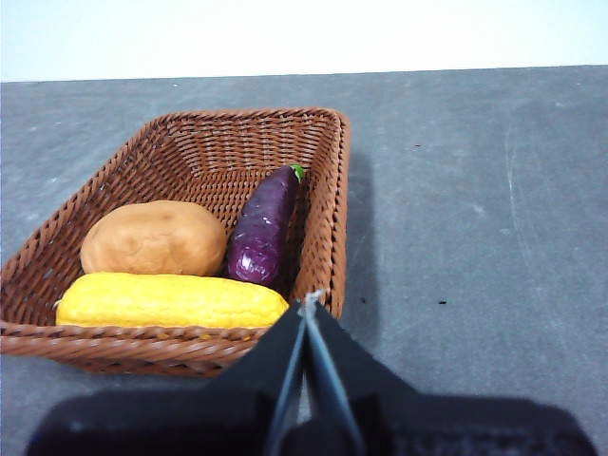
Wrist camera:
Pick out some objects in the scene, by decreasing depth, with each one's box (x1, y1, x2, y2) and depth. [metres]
- brown wicker basket: [0, 107, 350, 376], 0.426 m
- purple eggplant: [227, 164, 304, 286], 0.263 m
- yellow corn cob: [56, 273, 288, 328], 0.232 m

